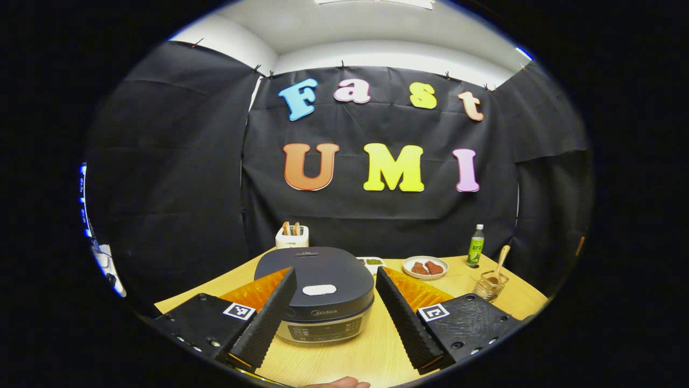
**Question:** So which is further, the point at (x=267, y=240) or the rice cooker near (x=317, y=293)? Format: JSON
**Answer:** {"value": "point at (x=267, y=240)"}

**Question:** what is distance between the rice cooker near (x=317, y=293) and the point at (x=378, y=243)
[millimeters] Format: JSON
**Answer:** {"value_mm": 719}

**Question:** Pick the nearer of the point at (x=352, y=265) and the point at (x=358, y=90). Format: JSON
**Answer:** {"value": "point at (x=352, y=265)"}

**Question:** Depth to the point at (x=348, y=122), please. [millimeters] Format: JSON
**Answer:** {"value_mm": 875}

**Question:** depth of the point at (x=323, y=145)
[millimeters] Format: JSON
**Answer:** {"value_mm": 887}

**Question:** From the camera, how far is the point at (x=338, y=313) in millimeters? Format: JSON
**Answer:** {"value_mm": 181}

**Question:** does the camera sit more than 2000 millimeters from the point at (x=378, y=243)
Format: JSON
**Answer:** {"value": false}

